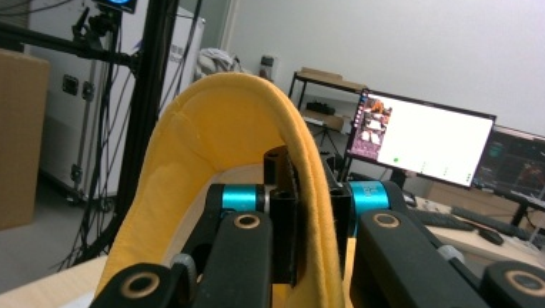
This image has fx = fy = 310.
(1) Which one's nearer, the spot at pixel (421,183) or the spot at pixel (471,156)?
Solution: the spot at pixel (471,156)
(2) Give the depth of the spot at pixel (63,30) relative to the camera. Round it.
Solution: about 177 cm
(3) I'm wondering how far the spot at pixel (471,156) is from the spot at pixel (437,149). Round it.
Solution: about 15 cm
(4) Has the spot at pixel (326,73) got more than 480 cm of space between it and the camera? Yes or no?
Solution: no
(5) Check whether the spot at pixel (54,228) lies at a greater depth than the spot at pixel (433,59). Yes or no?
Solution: no
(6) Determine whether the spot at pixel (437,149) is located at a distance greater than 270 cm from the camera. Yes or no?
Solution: no
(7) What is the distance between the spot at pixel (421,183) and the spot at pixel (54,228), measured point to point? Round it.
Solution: about 265 cm
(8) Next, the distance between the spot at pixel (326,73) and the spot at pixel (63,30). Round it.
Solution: about 219 cm
